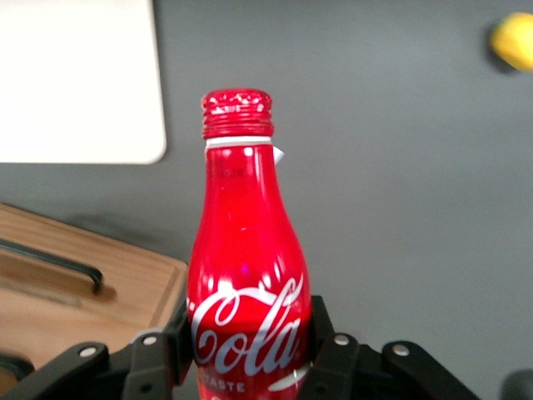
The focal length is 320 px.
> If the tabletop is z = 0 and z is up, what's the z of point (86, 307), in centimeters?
It's 14.7 cm up.
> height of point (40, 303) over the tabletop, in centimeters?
Its height is 16.0 cm.
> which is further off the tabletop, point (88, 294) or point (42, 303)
Point (42, 303) is higher.
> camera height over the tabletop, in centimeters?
It's 47.5 cm up.
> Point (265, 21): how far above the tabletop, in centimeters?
Its height is 0.0 cm.
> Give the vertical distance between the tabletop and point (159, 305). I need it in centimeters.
Its height is 10.8 cm.
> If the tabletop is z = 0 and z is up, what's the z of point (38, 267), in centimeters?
It's 11.6 cm up.
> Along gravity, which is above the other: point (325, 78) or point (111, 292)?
Point (111, 292) is higher.
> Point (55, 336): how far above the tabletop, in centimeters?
It's 19.4 cm up.
